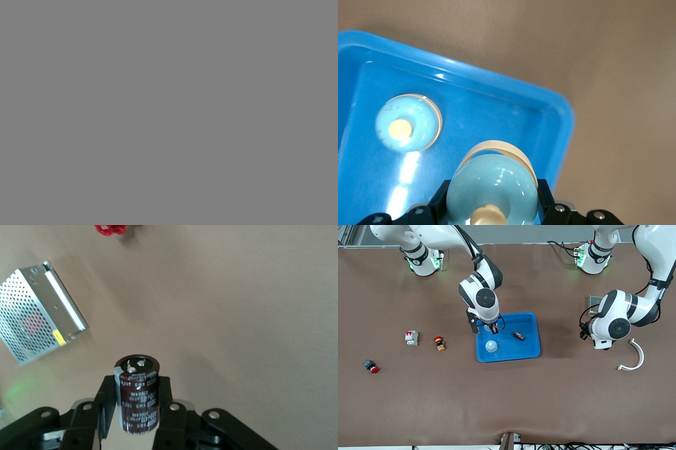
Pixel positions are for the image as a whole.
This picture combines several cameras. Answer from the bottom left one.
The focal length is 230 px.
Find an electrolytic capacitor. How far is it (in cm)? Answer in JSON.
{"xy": [136, 394], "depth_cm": 14.6}
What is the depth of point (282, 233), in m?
0.181
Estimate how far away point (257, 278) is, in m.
0.199
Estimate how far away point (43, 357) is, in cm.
35.3
